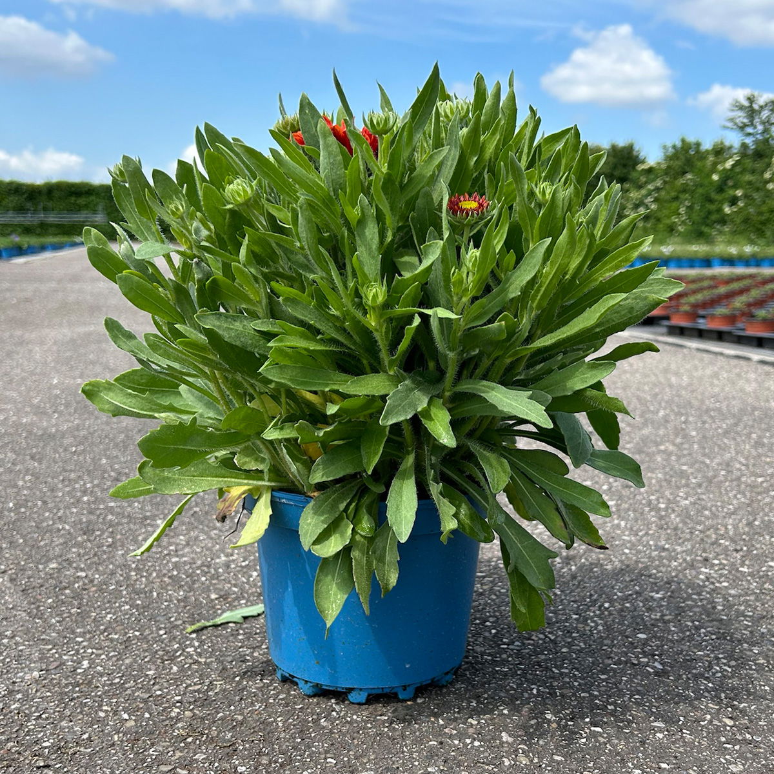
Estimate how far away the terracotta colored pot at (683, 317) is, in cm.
871.1
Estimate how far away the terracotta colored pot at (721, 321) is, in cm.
821.9
